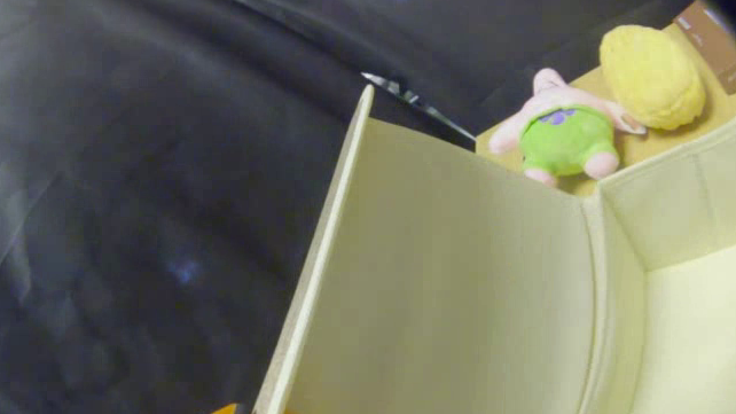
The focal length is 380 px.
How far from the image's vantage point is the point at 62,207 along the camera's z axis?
1.267 ft

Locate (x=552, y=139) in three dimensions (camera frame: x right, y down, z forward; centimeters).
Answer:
(24.8, -10.7, 44.8)

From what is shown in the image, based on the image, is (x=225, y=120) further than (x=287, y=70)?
No

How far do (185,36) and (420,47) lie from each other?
1.651 ft

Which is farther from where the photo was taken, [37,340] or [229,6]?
[229,6]

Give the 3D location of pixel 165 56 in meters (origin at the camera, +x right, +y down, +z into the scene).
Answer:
(-0.340, -0.335, 0.571)

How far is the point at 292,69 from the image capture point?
2.349 ft

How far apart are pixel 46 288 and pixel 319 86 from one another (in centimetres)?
64.0

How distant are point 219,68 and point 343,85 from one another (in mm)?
262

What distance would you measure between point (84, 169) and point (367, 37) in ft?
2.233

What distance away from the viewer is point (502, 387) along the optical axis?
0.659ft

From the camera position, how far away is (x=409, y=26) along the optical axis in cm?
75.9

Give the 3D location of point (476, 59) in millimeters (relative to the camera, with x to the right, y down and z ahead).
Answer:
(270, -386, 780)

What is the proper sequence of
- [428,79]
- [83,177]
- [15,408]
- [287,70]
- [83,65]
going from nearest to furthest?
[15,408], [83,177], [83,65], [287,70], [428,79]

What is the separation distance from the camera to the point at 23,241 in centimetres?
34.0

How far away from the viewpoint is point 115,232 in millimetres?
413

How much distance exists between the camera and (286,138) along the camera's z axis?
61.4 cm

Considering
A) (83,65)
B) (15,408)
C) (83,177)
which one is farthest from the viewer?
(83,65)

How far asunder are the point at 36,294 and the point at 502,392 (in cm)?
52.3

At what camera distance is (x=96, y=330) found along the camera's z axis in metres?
0.350

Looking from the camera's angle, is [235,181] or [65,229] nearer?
[65,229]

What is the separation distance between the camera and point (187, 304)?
42.4 centimetres

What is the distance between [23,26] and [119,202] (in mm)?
563
